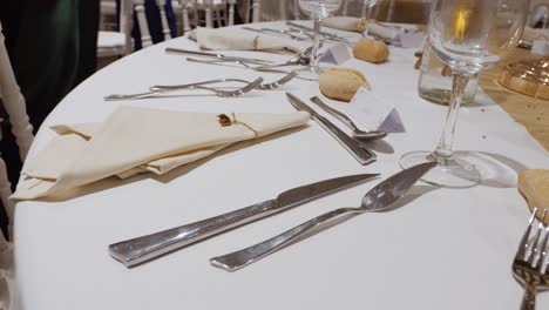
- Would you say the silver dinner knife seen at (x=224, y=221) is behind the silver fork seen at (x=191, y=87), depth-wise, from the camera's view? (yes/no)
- no
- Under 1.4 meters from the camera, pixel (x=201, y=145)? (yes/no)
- yes
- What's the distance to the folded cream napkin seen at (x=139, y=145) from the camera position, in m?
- I'd estimate 0.601 meters.
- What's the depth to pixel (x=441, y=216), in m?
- Close to 0.572 meters.
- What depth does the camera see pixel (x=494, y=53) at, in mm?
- I'd say 620 millimeters.
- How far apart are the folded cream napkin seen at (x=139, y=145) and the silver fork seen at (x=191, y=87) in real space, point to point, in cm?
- 23.4 centimeters or so.
